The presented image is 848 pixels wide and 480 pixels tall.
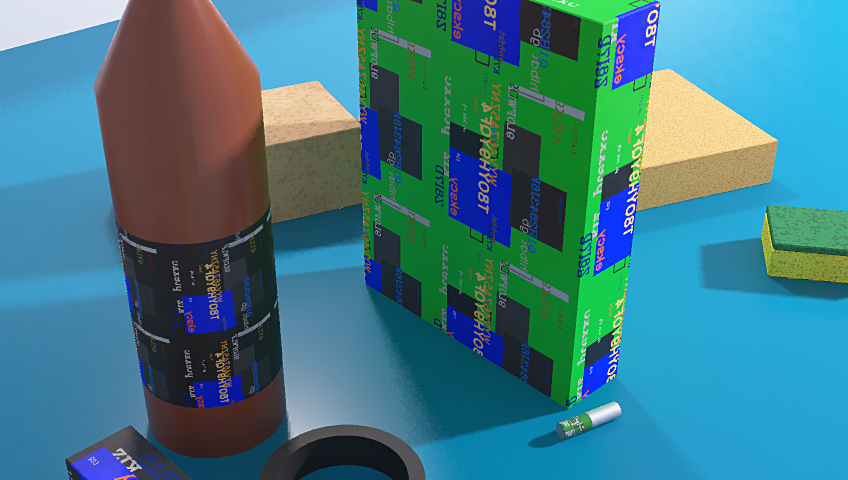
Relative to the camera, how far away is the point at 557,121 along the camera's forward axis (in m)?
0.640

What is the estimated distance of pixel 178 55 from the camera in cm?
56.5

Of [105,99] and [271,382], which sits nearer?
[105,99]

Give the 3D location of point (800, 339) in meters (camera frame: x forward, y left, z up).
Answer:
(0.793, -0.267, -0.071)

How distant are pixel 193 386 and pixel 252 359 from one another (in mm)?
38

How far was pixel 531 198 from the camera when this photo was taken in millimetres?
679

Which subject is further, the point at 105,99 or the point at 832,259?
the point at 832,259

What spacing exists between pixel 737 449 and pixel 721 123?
38.8cm

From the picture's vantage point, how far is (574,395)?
2.380 ft

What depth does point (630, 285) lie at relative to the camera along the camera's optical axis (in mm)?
851

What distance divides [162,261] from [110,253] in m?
0.293

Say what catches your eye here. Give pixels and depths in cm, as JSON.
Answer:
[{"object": "battery", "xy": [588, 420], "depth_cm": 70.5}]

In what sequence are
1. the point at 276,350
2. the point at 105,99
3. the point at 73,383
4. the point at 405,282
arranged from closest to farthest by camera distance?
the point at 105,99
the point at 276,350
the point at 73,383
the point at 405,282

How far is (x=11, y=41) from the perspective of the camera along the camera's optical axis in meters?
1.250

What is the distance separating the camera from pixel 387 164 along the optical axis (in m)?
0.775

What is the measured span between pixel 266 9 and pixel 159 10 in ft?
2.681

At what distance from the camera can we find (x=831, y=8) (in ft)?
4.493

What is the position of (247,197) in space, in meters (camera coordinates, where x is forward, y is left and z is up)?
(0.613, 0.097, 0.023)
